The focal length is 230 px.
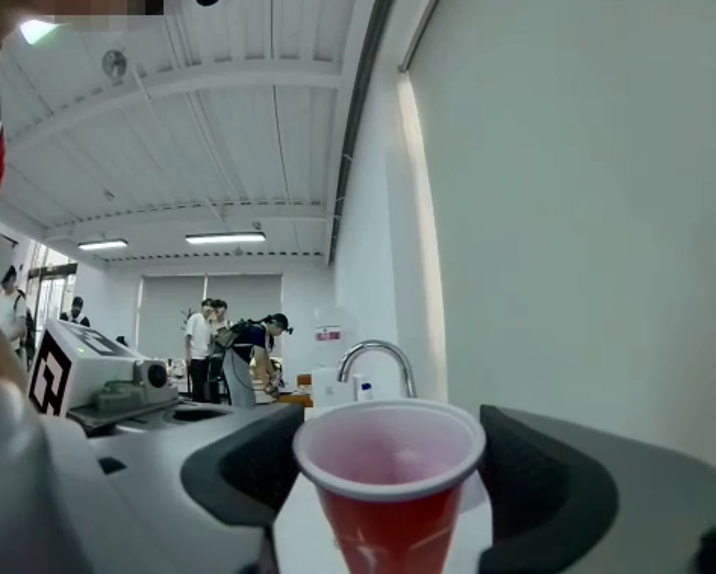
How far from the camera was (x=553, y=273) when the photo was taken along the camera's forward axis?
0.317m

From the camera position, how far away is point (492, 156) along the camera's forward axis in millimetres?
461

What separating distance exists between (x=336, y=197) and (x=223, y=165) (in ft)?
4.316

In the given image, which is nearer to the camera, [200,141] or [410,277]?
[410,277]

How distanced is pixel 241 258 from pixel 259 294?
0.758 metres

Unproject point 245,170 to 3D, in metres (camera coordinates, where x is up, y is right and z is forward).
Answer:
(1.271, -1.246, 2.277)

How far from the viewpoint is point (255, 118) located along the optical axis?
1665mm

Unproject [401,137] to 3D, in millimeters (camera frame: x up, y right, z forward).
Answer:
(661, 178, 891)

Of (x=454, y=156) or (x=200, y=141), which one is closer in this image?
(x=454, y=156)

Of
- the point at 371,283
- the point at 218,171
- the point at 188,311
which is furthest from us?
the point at 188,311

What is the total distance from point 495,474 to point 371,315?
3.264 feet

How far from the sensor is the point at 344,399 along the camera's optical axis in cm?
148.2

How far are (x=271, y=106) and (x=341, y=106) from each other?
2.056ft

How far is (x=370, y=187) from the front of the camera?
3.756 ft

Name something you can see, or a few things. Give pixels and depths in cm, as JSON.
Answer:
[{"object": "red cup", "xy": [391, 500], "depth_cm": 4.5}]

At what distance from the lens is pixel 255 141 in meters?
1.907

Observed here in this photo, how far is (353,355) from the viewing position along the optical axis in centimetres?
41.9

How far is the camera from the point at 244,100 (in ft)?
4.822
